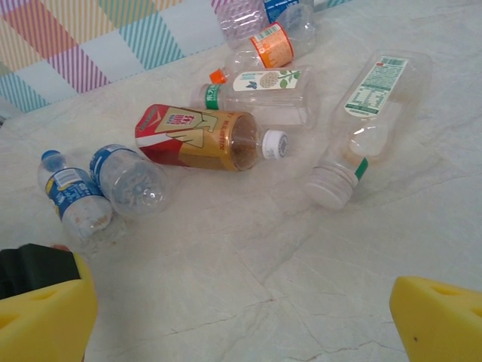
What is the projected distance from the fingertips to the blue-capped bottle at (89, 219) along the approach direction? 8 in
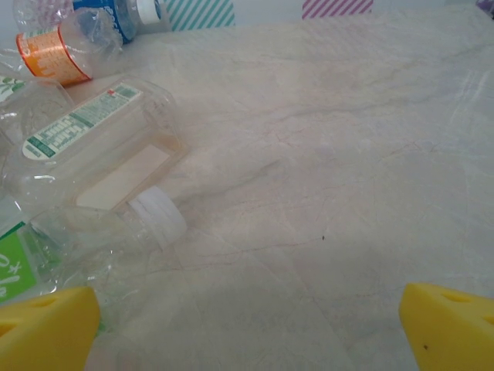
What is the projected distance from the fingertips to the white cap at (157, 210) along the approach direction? 3 in
